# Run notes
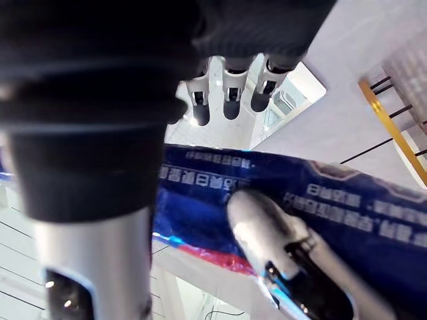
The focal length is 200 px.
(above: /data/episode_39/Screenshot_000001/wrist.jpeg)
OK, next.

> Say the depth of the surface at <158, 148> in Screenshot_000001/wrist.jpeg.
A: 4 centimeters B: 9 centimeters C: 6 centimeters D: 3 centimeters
C
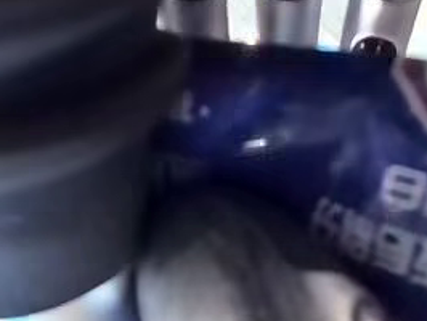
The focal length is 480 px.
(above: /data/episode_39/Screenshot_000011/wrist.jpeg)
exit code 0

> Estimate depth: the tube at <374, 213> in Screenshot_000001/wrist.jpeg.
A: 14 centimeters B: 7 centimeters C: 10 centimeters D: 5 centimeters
B
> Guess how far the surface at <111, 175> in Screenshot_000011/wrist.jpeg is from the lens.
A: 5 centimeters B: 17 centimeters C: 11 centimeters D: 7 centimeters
D
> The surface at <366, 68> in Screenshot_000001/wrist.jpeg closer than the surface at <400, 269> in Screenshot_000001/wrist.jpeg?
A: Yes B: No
B
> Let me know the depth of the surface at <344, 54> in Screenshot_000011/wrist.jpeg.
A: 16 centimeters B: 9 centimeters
B
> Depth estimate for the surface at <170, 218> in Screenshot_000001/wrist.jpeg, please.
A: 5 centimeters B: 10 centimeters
B
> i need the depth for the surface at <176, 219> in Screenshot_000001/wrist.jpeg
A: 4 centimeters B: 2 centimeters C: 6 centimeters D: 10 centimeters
D
